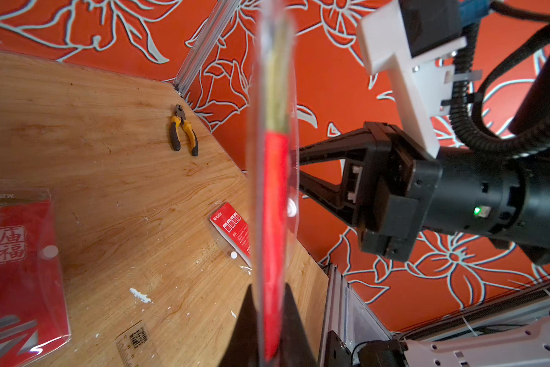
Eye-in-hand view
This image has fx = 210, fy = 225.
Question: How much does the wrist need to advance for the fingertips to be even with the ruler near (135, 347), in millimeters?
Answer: In the pointing direction, the distance still to close between the jaws and the ruler near (135, 347) is 59mm.

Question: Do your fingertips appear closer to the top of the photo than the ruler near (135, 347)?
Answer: Yes.

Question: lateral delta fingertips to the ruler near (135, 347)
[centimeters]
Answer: With respect to the gripper tips, the lateral displacement of the ruler near (135, 347) is 14.5cm to the left.

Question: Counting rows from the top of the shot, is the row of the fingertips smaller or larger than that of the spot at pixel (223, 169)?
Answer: The row number is larger for the fingertips.

